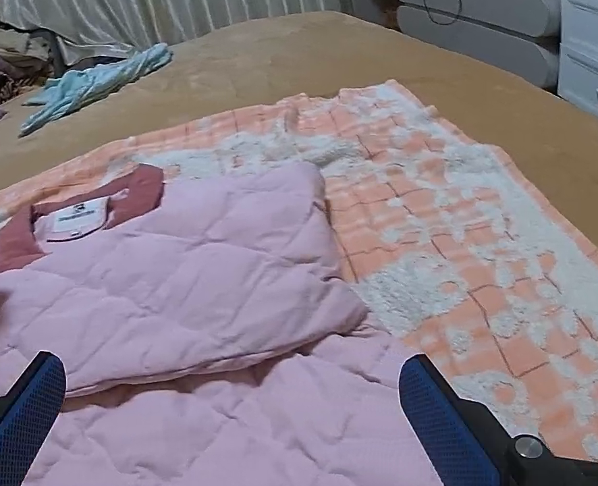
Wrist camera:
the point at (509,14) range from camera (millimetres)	1237
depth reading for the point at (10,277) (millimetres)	328
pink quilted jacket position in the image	(167,353)
